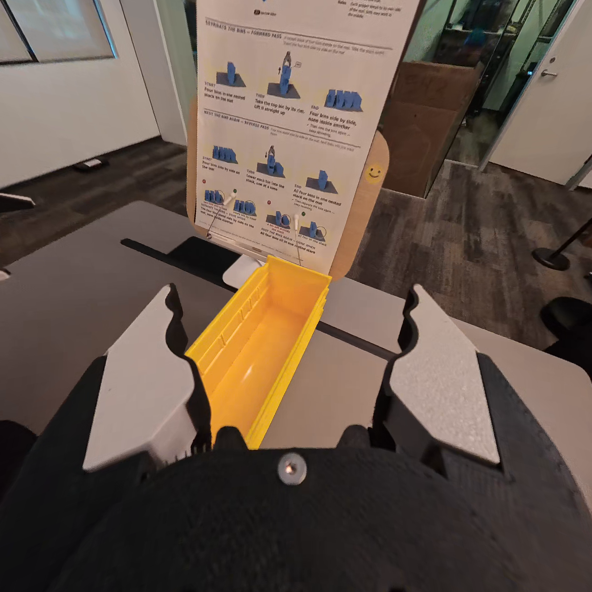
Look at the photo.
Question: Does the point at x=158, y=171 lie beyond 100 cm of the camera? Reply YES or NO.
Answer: YES.

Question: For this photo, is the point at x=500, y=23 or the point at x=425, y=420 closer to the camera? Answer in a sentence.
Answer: In this photo, of the point at x=500, y=23 and the point at x=425, y=420, the one closer to the camera is the point at x=425, y=420.

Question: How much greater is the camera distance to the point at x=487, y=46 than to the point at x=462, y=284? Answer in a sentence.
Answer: Relative to the camera, the point at x=487, y=46 is deeper than the point at x=462, y=284 by 80 cm.

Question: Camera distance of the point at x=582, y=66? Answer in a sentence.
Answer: From the viewpoint of this photo, the point at x=582, y=66 is 238 cm away.

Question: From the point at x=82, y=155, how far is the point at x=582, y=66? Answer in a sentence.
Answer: Taking depth into account, the point at x=82, y=155 and the point at x=582, y=66 are 491 cm apart.

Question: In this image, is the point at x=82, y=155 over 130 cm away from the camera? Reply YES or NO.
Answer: YES.

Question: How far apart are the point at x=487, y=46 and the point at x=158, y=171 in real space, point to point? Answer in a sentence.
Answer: Between the point at x=487, y=46 and the point at x=158, y=171, the distance is 354 cm.

